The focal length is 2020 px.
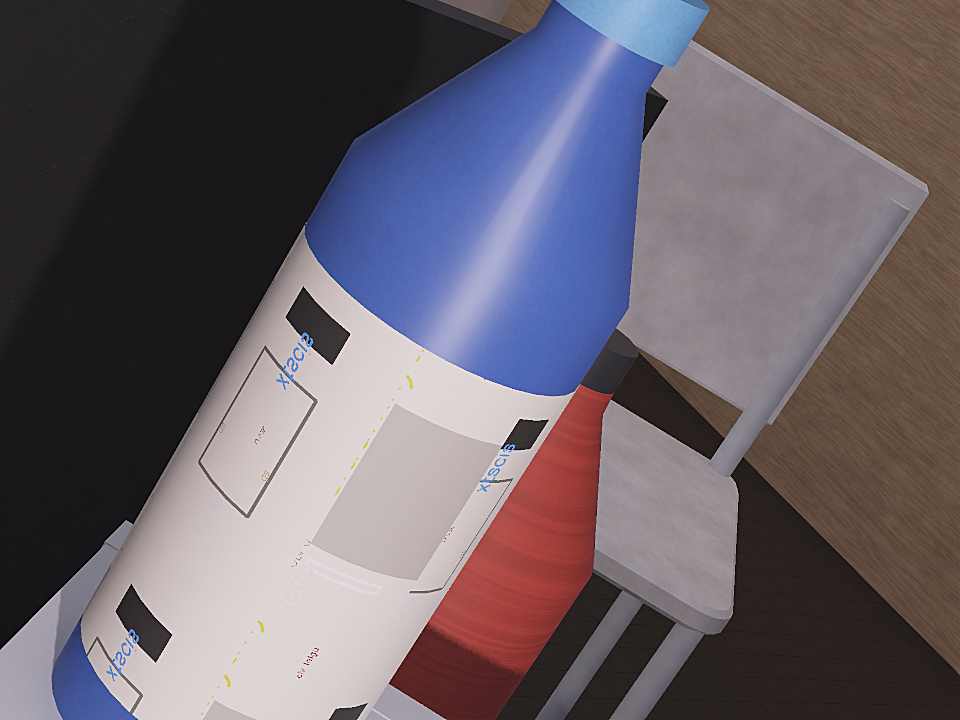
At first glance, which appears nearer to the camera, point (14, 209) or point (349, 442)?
point (349, 442)

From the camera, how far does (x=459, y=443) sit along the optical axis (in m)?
0.403

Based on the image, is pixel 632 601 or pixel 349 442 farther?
pixel 632 601

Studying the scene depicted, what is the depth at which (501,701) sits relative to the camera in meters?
0.733

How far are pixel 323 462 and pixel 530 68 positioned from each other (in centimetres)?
8.8

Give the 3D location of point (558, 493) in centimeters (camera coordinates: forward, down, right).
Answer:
(70.0, 4.6, 2.7)

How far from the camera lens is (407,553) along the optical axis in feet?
1.357

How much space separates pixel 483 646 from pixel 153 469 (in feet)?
0.846

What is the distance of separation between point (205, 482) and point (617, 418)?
183.3cm

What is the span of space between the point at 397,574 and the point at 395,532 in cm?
1.1

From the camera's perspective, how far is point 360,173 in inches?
15.77

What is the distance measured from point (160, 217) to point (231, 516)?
16.87 inches

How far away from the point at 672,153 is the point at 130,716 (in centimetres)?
180.1

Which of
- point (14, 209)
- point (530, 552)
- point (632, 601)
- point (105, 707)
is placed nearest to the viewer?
point (105, 707)

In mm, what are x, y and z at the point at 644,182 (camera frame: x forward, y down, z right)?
(2194, -193, 179)

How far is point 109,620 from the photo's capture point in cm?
43.3

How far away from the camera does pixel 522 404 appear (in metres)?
0.405

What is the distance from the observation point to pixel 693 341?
2236 millimetres

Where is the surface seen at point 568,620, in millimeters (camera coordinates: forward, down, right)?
(2883, 372, 126)

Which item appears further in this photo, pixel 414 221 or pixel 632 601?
pixel 632 601

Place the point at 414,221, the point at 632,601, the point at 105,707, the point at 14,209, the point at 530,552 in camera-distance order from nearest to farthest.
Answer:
the point at 414,221
the point at 105,707
the point at 530,552
the point at 14,209
the point at 632,601

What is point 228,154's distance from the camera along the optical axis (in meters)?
0.825

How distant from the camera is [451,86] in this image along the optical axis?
0.406 metres
